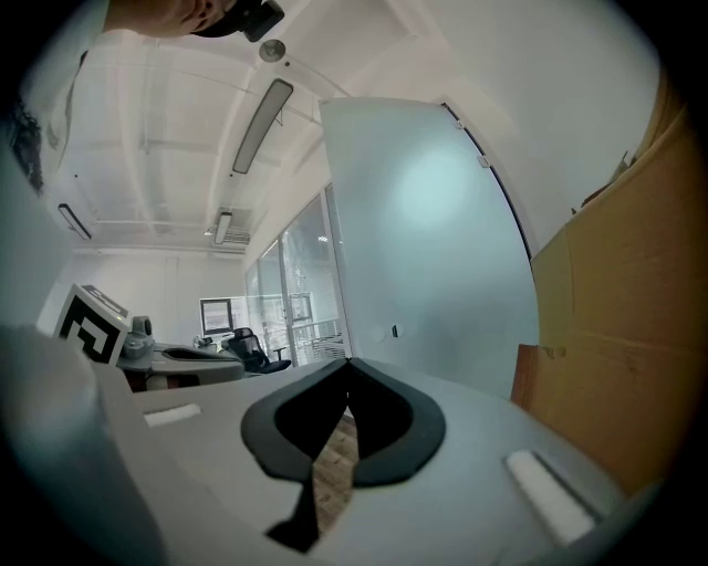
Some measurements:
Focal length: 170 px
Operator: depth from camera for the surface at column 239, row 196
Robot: 2.65 meters.
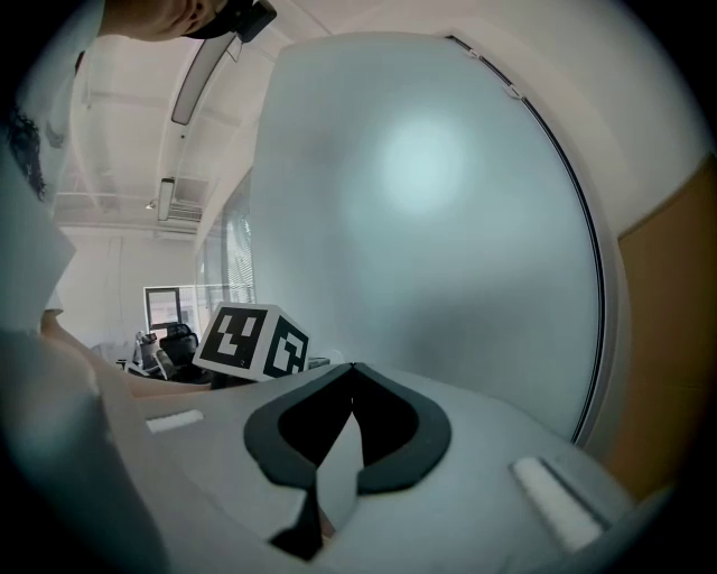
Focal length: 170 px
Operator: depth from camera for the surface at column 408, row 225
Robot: 0.52 meters.
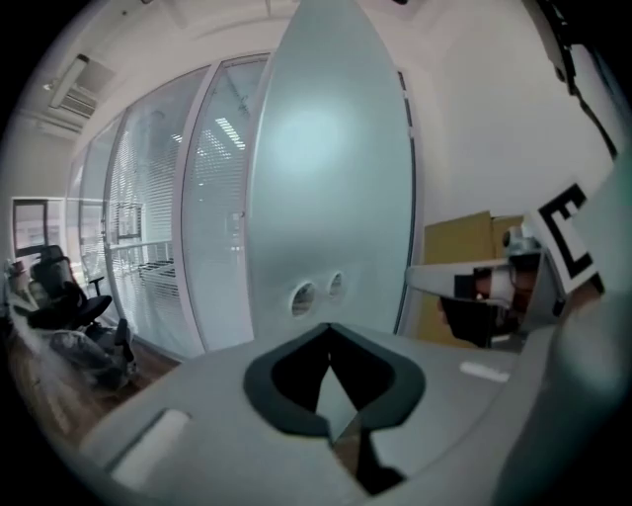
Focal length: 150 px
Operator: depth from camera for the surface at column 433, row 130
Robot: 0.61 meters.
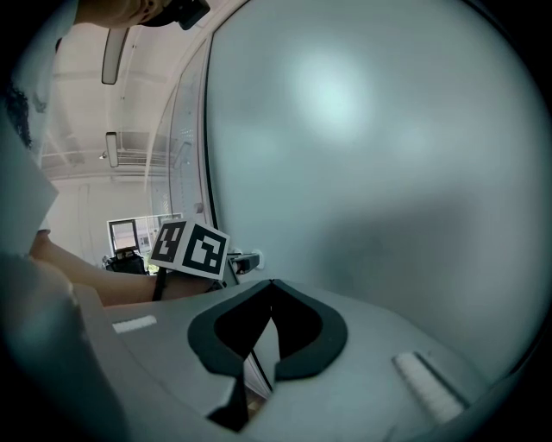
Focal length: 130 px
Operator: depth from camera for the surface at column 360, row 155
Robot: 0.13 meters.
